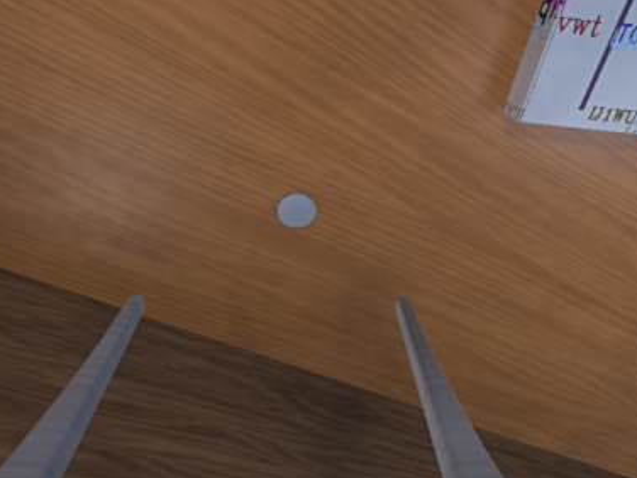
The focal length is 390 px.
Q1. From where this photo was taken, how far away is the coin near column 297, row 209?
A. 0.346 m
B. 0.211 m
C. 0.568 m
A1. B

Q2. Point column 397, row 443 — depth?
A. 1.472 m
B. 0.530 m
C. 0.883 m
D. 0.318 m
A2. B

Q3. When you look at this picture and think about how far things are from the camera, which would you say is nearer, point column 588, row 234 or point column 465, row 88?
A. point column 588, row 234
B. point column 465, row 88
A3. B

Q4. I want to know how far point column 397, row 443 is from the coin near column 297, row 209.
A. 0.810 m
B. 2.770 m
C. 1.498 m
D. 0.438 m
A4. D

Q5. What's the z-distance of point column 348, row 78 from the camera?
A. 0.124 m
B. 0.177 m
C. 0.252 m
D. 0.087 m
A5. B

